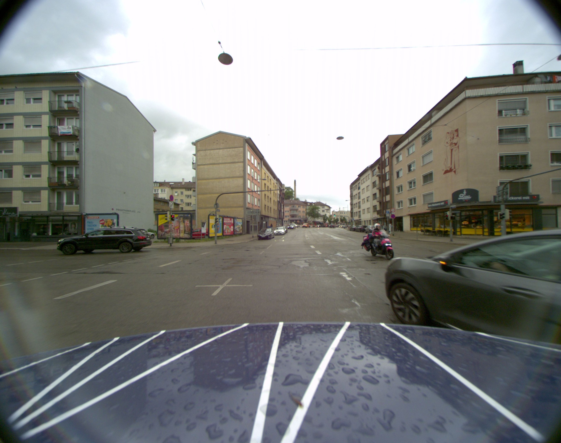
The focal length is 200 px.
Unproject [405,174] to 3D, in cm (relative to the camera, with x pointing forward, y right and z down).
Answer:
(3322, 2097, -834)

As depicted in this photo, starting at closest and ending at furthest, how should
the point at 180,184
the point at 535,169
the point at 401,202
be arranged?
the point at 535,169 < the point at 401,202 < the point at 180,184

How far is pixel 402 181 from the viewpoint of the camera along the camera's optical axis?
34.3m

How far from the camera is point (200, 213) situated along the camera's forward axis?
1498 inches

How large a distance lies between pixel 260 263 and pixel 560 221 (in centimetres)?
3106

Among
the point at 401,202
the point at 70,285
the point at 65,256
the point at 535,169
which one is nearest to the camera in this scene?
the point at 70,285

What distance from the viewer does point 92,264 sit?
9.79 meters

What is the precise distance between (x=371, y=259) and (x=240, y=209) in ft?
97.8

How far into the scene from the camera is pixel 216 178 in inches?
1481

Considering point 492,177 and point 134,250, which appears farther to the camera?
point 492,177

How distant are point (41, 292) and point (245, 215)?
3111 cm

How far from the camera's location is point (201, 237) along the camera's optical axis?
21.9 m

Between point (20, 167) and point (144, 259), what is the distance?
2490 centimetres

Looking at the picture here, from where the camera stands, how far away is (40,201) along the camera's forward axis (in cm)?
2165

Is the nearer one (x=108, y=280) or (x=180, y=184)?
(x=108, y=280)

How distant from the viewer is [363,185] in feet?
185

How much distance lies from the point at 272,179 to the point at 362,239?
34.7 meters

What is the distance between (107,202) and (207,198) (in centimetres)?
1554

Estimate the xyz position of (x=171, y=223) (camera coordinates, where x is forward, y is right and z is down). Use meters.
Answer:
(17.79, -9.91, -0.06)

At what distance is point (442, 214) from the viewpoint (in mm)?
24547

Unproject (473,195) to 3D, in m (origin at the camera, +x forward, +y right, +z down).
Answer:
(20.65, 20.09, -2.95)

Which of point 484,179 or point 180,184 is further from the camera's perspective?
point 180,184

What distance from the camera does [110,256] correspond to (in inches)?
505
